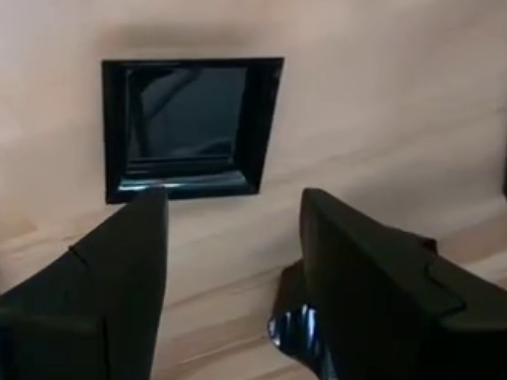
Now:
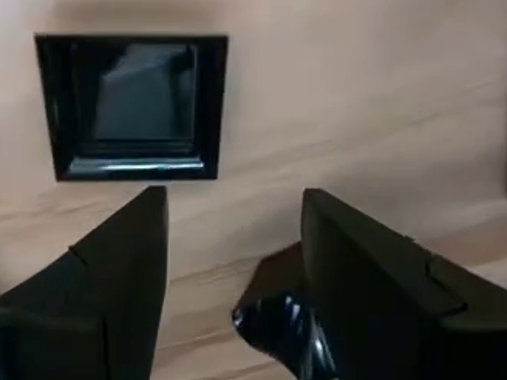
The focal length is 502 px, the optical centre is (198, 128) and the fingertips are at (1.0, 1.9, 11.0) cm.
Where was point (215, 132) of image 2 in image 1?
[259, 149]
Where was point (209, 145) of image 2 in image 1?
[251, 162]
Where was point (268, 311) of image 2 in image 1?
[294, 317]
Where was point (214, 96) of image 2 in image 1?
[260, 115]
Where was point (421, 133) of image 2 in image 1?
[434, 142]
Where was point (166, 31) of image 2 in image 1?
[220, 54]
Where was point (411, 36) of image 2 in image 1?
[431, 55]
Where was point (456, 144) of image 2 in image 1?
[464, 150]
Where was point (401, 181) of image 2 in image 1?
[415, 186]
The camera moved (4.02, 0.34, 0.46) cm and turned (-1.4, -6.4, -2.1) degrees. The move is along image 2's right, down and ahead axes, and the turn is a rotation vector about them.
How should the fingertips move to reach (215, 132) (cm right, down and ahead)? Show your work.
Match in image 1: (259, 149)
Lens distortion: small
With the camera's turn undone = (259, 149) rotated by (1.4, 6.4, 2.1) degrees = (316, 140)
Parallax in x = 316 - 215 = 101 px
Pixels from centre = 316 - 198 = 118 px
Depth = (focal length × move right - pixels from centre × move ahead) / parallax = (502 × 4.02 - 118 × 0.46) / 101 = (2018.04 - 54.28) / 101 = 1963.76 / 101 = 19.4 cm
Right of the camera = (x - centre x) × depth / focal length = (215 - 198) × 19.4 / 502 = 0.7 cm
Down from the camera = (y - centre y) × depth / focal length = (132 - 128) × 19.4 / 502 = 0.2 cm
Offset = (right, down, depth) - fingertips = (0.7, 0.2, 19.4) - (1.0, 1.9, 11.0) = (-0.3, -1.7, 8.4) cm
Is that point where the fingertips would close? no
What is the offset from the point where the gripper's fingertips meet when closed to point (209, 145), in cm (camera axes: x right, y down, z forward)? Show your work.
Match in image 1: (251, 162)
Lens distortion: small
With the camera's turn undone = (251, 162) rotated by (1.4, 6.4, 2.1) degrees = (307, 153)
Parallax in x = 307 - 209 = 98 px
Pixels from centre = 307 - 198 = 109 px
Depth = (focal length × move right - pixels from centre × move ahead) / parallax = (502 × 4.02 - 109 × 0.46) / 98 = (2018.04 - 50.14) / 98 = 1967.9 / 98 = 20.1 cm
Right of the camera = (x - centre x) × depth / focal length = (209 - 198) × 20.1 / 502 = 0.4 cm
Down from the camera = (y - centre y) × depth / focal length = (145 - 128) × 20.1 / 502 = 0.7 cm
Offset = (right, down, depth) - fingertips = (0.4, 0.7, 20.1) - (1.0, 1.9, 11.0) = (-0.6, -1.2, 9.1) cm
Is that point where the fingertips would close? no
